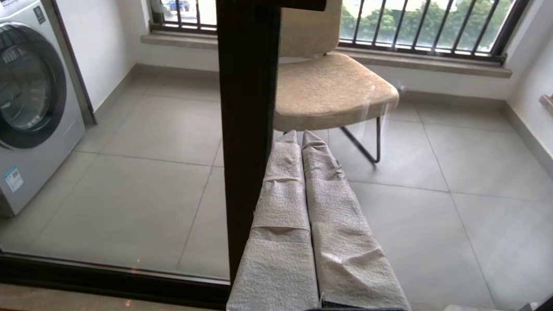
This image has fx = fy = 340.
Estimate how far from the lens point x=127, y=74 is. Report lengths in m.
That's 2.195 metres.
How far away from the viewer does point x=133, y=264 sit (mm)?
It's roughly 1289 millimetres from the lens.
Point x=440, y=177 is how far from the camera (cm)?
Maybe 172.0 centimetres.
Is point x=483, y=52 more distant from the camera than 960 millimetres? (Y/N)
Y
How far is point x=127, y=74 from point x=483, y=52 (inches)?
Looks like 89.2 inches.
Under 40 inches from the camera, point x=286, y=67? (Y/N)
N
